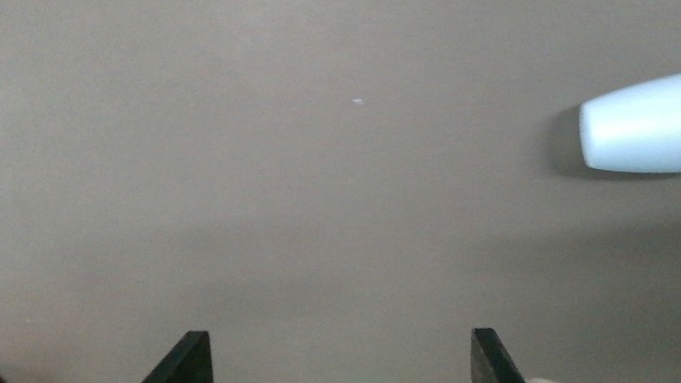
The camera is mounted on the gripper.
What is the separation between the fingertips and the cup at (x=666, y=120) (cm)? Estimated at 28.8 cm.
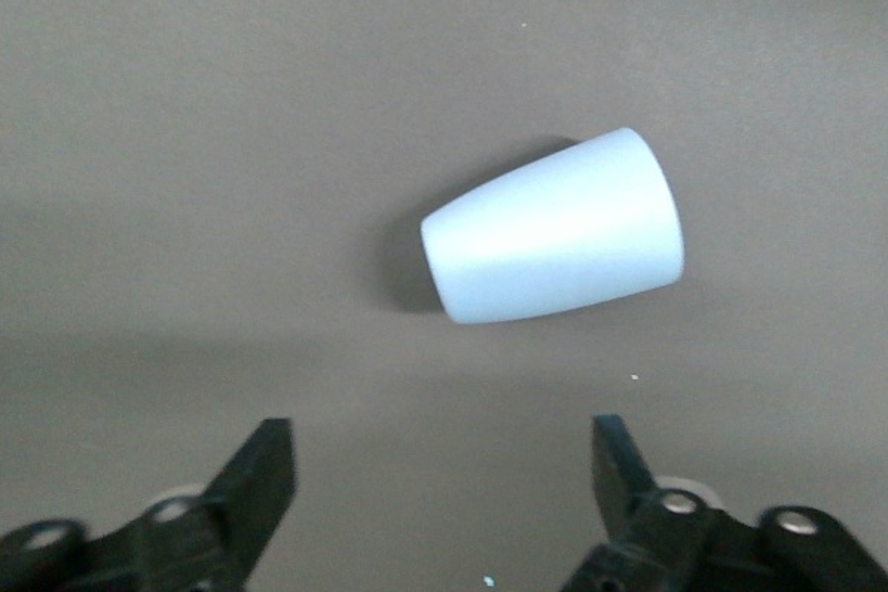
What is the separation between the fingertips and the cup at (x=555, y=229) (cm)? Estimated at 11.0 cm.
